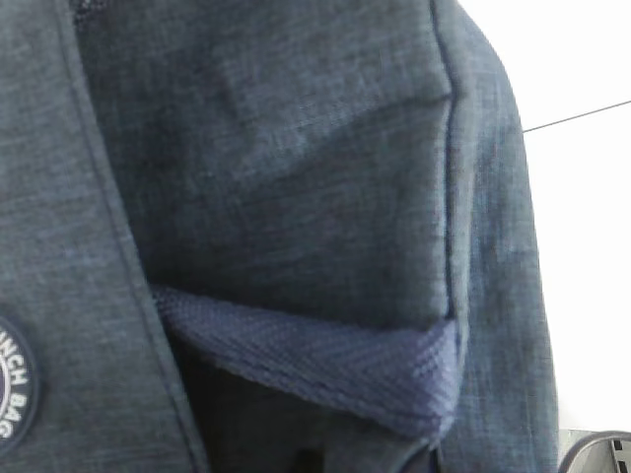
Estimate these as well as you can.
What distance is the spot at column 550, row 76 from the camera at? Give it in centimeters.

60.8 centimeters

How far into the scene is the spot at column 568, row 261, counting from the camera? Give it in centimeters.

62.2 centimeters

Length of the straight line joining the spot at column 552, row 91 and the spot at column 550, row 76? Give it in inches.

0.7 inches

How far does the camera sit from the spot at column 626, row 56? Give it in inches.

21.7 inches

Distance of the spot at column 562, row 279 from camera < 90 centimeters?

yep

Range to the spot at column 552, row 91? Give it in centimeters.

60.9 centimeters

